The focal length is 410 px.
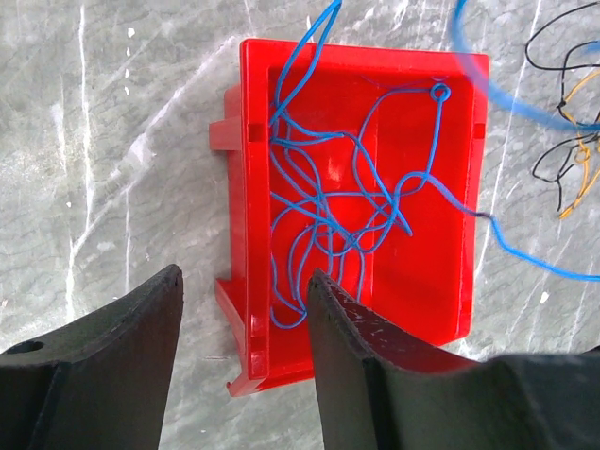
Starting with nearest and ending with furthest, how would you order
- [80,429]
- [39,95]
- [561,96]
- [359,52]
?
1. [80,429]
2. [359,52]
3. [39,95]
4. [561,96]

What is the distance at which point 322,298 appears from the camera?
0.370ft

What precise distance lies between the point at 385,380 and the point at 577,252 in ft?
1.253

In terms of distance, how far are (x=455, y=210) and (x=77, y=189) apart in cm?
19.6

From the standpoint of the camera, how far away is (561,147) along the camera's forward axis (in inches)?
13.31

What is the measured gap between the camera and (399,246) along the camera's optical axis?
0.254 metres

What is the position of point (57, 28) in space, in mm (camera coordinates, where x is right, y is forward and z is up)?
(-120, 190, 97)

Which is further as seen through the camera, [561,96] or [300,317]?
[561,96]

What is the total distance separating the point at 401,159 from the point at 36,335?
0.229 metres

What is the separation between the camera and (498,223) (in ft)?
1.071

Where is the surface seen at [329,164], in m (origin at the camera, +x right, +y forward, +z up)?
(0.017, 0.253, 0.037)

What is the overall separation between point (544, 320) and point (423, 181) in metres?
0.224

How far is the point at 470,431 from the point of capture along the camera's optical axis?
0.043m

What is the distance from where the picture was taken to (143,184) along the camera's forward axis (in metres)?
0.218

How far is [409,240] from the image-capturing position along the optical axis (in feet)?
0.807

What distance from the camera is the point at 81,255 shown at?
21.2 centimetres

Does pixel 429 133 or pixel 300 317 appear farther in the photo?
pixel 300 317

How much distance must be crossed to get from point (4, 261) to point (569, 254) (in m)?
0.415

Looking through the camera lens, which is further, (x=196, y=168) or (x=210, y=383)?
(x=210, y=383)

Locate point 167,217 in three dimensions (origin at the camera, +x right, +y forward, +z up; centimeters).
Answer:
(-7.6, 22.7, 0.4)

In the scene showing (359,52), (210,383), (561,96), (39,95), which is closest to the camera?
(359,52)

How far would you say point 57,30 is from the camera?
0.190 metres

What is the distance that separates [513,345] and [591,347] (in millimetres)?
99
